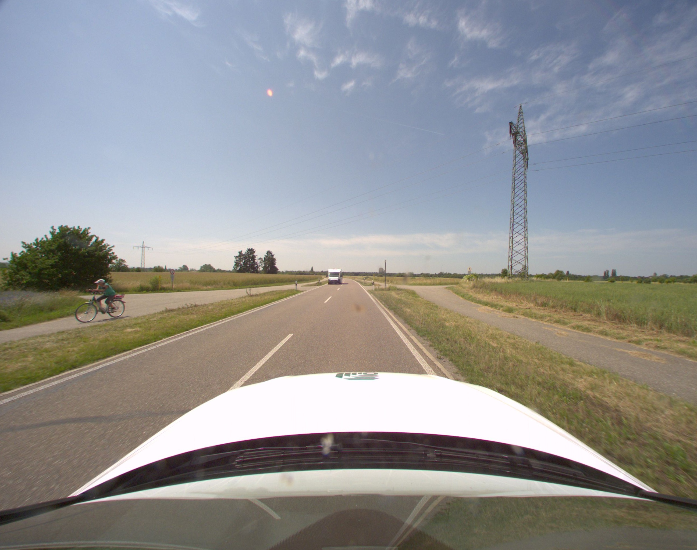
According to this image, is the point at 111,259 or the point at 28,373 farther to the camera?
the point at 111,259

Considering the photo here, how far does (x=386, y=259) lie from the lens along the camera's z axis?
81.1 feet

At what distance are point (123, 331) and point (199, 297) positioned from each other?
14.4 meters

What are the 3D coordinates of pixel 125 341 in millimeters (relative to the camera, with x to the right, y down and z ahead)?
(-5290, 1552, 6052)

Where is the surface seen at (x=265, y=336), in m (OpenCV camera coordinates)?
(-2.20, 1.57, 6.56)

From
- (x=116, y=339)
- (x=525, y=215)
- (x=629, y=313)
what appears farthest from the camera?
(x=525, y=215)

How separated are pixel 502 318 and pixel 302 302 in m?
9.73

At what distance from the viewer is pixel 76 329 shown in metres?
7.66

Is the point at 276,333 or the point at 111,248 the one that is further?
the point at 111,248

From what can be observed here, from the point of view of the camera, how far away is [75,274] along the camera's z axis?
26632 millimetres

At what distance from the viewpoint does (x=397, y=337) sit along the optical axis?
20.8 feet

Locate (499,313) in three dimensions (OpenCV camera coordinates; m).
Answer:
(6.23, 1.70, 11.14)

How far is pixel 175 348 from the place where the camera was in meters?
5.65

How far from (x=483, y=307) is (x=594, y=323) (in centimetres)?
508

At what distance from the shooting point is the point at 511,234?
4047 centimetres

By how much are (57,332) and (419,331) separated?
996cm

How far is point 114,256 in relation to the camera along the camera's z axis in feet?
93.9

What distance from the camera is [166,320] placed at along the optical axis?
9.07 meters

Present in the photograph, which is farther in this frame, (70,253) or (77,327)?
(70,253)

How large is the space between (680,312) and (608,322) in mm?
1731

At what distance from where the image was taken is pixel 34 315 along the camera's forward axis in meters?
10.6

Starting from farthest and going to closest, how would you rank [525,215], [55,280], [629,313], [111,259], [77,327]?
[525,215] → [111,259] → [55,280] → [629,313] → [77,327]

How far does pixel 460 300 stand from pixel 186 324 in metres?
14.9
